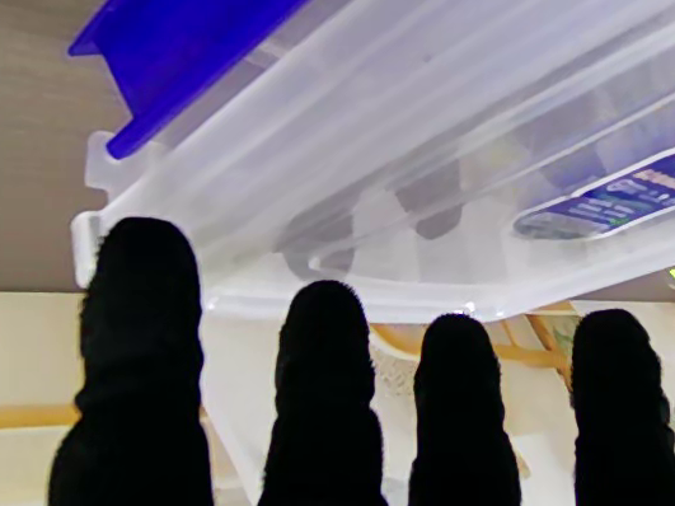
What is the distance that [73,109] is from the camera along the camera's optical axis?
215mm

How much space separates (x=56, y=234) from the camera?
0.309 metres

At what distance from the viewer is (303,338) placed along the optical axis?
0.380ft

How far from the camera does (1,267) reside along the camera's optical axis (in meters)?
0.339

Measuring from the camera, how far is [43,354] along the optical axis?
0.374 metres

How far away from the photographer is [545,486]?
1.784ft

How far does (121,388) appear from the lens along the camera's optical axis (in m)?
0.087

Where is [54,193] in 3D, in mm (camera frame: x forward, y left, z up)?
(269, 103, 23)

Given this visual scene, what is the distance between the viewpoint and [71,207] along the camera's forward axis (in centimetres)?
28.4

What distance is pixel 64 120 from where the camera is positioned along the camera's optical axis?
0.220 meters
